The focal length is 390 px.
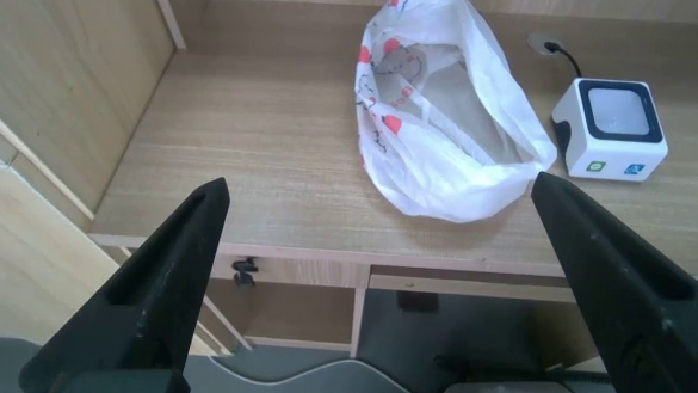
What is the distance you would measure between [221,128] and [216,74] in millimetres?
111

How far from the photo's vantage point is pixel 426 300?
1.127m

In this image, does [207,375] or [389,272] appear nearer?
[389,272]

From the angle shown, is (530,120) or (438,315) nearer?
(530,120)

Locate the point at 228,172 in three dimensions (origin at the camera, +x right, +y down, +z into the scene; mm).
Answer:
(-145, -28, 474)

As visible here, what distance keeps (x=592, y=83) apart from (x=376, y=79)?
10.96 inches

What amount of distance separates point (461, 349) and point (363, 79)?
0.845 metres

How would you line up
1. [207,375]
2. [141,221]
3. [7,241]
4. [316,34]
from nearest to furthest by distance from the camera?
[141,221] → [7,241] → [316,34] → [207,375]

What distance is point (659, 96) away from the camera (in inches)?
23.02

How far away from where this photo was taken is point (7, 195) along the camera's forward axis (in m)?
0.375

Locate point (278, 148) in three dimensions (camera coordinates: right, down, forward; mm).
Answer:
(-88, -60, 499)

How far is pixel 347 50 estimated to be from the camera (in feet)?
2.024

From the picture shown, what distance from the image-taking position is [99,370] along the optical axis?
66 mm

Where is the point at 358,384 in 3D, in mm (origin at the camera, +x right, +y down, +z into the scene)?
(26, 486, 1000)

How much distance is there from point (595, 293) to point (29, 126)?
435 mm

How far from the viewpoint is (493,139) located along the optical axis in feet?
1.655

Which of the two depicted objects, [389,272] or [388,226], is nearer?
[388,226]

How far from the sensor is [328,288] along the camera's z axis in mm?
1017

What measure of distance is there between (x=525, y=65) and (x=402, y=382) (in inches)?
31.54

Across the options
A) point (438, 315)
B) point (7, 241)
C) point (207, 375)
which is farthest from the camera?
point (438, 315)

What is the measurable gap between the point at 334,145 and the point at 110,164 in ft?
0.892

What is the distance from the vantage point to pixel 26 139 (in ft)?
1.127

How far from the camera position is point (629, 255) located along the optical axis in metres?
0.094
